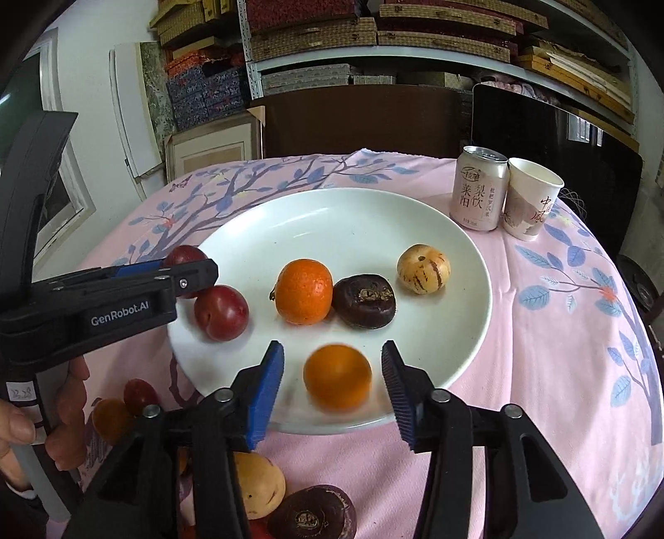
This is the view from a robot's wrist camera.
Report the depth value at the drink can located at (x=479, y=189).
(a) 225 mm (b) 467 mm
(a) 225 mm
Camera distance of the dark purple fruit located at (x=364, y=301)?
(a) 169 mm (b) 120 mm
(a) 169 mm
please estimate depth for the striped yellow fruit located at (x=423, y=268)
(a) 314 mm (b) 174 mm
(b) 174 mm
